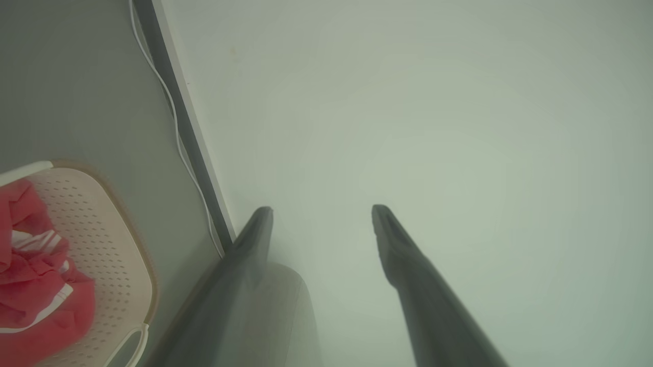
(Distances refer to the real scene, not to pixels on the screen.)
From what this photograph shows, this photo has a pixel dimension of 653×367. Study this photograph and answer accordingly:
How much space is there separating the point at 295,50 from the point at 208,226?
0.597 metres

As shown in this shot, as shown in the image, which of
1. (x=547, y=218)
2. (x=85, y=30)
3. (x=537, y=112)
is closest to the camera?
(x=85, y=30)

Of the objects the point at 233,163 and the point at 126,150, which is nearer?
the point at 126,150

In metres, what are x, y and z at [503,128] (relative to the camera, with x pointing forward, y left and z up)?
(0.546, -0.395, 0.108)

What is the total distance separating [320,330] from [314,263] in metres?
0.411

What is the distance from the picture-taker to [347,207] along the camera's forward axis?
28.95 inches

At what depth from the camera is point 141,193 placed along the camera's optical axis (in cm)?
55.6

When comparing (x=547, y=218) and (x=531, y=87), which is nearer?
(x=531, y=87)

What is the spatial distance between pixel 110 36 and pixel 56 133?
0.229 m

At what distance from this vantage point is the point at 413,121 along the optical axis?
0.582 m

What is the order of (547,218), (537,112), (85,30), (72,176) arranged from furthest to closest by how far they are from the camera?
(547,218), (537,112), (85,30), (72,176)

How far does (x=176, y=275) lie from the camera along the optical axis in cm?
66.1

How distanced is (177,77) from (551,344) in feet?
4.564

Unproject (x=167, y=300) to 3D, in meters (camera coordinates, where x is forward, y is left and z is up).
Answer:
(0.626, 0.399, -0.316)

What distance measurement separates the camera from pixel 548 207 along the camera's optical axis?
597mm

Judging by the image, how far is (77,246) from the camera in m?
0.382

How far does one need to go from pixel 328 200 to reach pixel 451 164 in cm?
34.0

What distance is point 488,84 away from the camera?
0.515m

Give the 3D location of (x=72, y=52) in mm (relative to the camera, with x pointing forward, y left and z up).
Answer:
(414, 438, 217)

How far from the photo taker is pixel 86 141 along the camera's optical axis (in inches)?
17.29

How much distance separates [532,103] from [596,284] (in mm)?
585

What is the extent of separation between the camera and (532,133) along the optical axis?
0.533 metres

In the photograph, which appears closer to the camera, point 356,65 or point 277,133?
point 356,65
